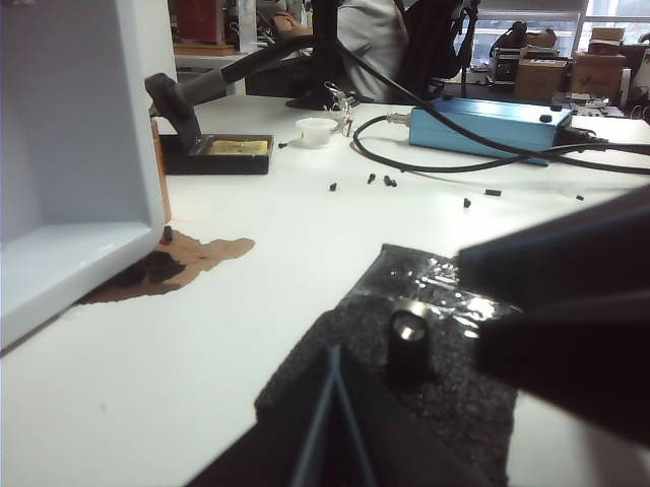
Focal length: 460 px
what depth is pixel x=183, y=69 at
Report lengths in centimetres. 127.4
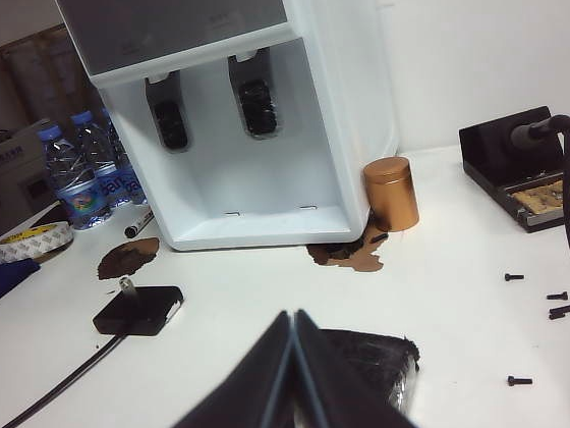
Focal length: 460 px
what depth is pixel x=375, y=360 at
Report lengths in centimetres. 28.8
